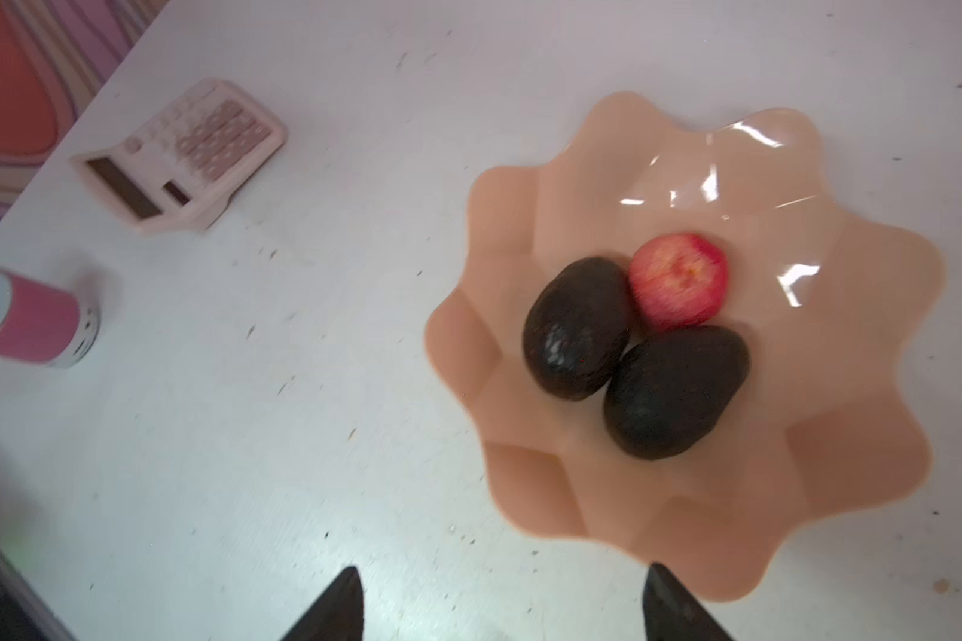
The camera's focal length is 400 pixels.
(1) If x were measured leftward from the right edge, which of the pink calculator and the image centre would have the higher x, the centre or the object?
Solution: The object.
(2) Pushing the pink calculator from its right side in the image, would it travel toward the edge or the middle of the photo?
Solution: The edge.
